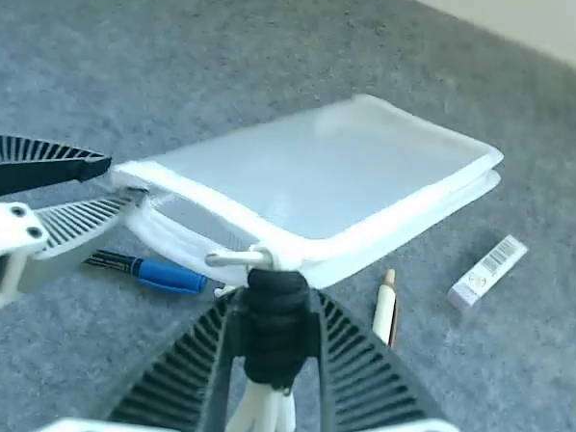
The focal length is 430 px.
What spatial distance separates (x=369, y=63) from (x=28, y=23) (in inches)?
12.25

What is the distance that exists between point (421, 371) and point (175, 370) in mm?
194

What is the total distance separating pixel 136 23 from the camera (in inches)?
15.89

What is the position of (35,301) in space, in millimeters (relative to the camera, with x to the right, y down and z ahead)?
(-150, 51, 264)

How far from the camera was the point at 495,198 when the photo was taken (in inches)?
12.29

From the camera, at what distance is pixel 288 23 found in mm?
409

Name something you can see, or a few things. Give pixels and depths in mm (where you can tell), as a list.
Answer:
- blue pen (163, 274): 263 mm
- translucent white mesh pouch (337, 176)

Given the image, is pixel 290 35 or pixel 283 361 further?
pixel 290 35

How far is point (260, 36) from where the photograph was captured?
1.307ft

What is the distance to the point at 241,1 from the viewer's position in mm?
426

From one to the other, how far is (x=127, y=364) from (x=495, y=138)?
30.8 cm

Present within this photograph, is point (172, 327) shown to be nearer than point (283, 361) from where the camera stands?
No

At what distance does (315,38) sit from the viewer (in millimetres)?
400

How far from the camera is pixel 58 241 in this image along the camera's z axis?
0.154m

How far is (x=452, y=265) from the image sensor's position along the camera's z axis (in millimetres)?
283

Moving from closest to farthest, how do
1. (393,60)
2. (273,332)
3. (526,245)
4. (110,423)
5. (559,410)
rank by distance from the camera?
(110,423)
(273,332)
(559,410)
(526,245)
(393,60)

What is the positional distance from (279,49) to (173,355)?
0.345 meters

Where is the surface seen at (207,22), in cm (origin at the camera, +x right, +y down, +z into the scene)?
(-7.4, -17.9, 40.7)
